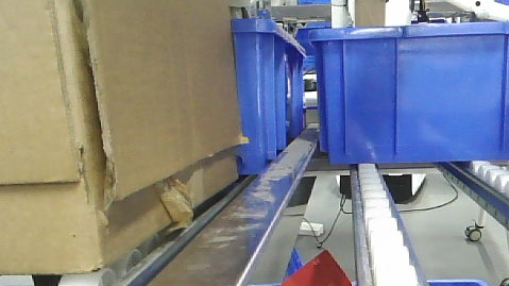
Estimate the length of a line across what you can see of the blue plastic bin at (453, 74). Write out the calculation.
True size ≈ 17.1 cm
Edges: (452, 24), (456, 159)
Apparent size = √((456 - 452)² + (159 - 24)²) = 135 px
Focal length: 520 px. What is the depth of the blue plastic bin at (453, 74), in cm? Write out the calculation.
Distance = focal length × true size / apparent size = 520 × 17.1 / 135 = 65.9 cm
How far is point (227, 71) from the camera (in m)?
0.58
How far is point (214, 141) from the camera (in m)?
0.50
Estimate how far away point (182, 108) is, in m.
0.40
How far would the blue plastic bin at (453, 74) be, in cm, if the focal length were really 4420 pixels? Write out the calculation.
Distance = focal length × true size / apparent size = 4420 × 17.1 / 135 = 559.9 cm
